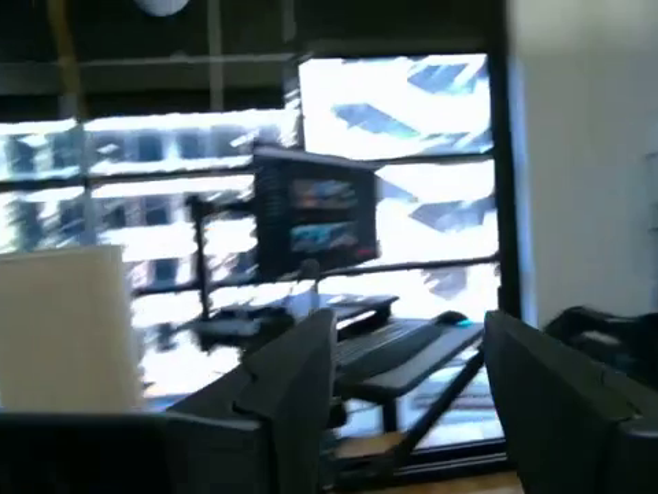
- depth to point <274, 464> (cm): 6.2
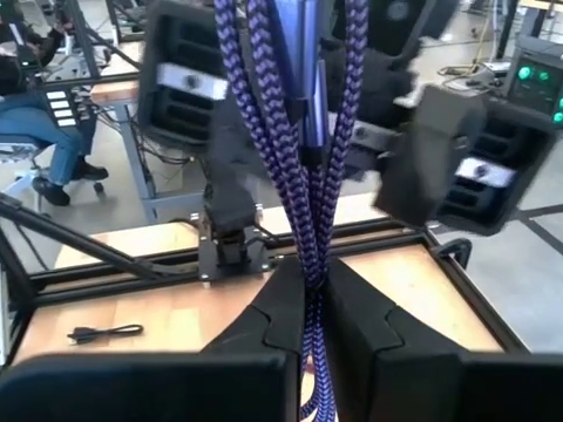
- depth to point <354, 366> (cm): 7.1
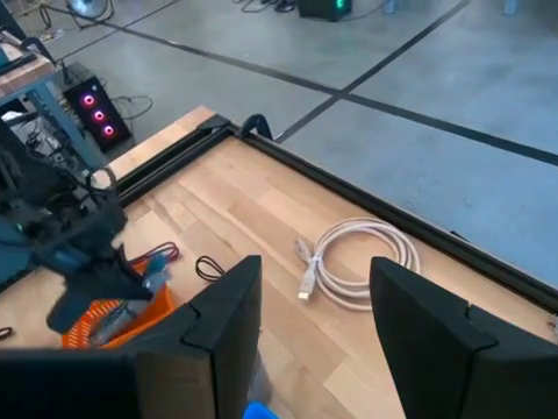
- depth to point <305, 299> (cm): 52.5
